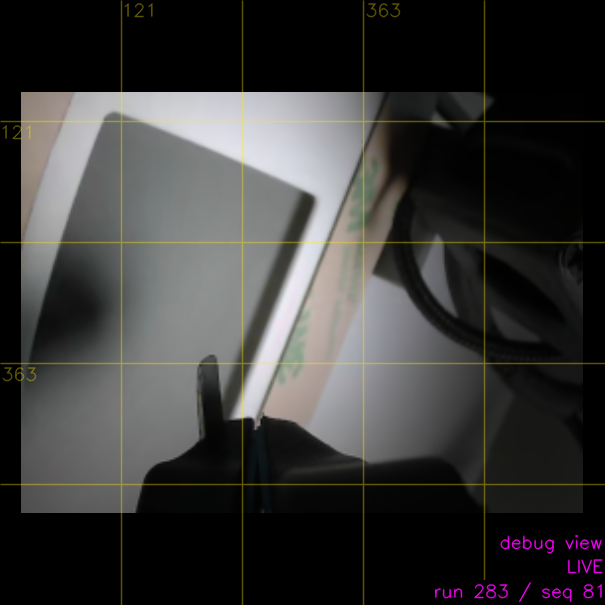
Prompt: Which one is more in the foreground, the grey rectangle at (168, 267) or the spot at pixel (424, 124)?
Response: The grey rectangle at (168, 267), it seems.

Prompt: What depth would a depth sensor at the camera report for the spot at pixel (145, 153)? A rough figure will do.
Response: I'd estimate 12 centimeters.

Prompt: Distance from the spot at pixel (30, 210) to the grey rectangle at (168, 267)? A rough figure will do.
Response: It comes to 4 centimeters.

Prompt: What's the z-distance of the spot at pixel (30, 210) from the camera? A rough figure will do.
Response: Estimated at 10 centimeters.

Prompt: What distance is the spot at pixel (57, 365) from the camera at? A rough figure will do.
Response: 13 centimeters from the camera.

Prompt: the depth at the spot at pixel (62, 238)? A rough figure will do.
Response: Approximately 11 centimeters.

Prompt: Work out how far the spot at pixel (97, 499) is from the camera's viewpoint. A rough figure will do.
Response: Estimated at 16 centimeters.

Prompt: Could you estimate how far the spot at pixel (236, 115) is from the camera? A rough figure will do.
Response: 14 centimeters.

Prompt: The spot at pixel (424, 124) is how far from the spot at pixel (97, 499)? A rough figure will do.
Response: That's roughly 16 centimeters.

